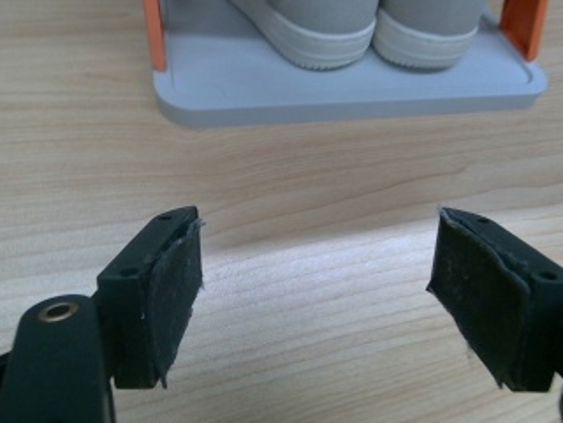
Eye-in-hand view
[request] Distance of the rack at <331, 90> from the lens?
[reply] 21.4 centimeters
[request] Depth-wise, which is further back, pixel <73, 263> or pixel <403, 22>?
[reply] Pixel <403, 22>
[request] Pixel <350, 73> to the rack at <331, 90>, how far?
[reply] 2.3 centimeters
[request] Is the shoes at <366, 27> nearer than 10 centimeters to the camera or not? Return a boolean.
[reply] False
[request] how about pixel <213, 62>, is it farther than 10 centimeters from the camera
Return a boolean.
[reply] True
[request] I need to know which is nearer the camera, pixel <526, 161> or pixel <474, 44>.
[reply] Pixel <526, 161>
